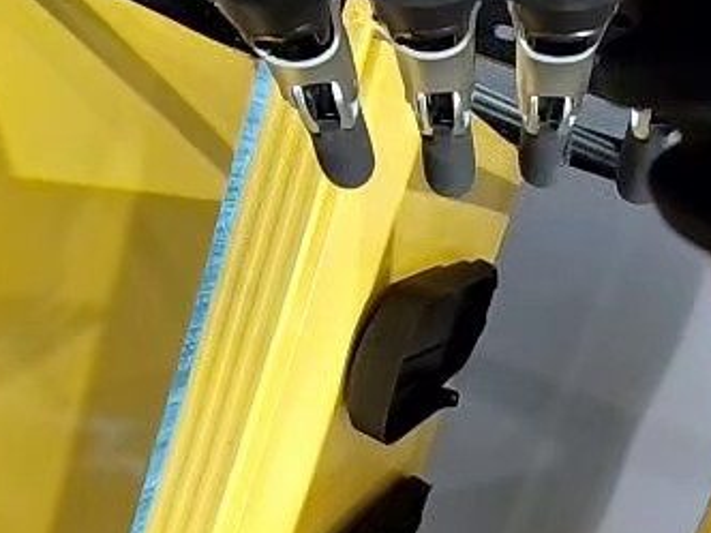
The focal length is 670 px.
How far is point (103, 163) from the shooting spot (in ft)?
2.05

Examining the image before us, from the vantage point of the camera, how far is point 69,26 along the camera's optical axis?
54.8 cm

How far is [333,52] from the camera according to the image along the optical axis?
144 millimetres

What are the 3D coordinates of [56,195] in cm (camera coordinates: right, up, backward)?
(-23.2, 5.3, -59.2)

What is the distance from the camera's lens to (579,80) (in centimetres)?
16.1

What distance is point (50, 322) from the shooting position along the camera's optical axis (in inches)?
24.62

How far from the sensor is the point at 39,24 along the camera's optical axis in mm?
529

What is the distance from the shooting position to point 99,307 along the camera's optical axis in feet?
2.19

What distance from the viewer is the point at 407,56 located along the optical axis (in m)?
0.16

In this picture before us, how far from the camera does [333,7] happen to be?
0.13 metres
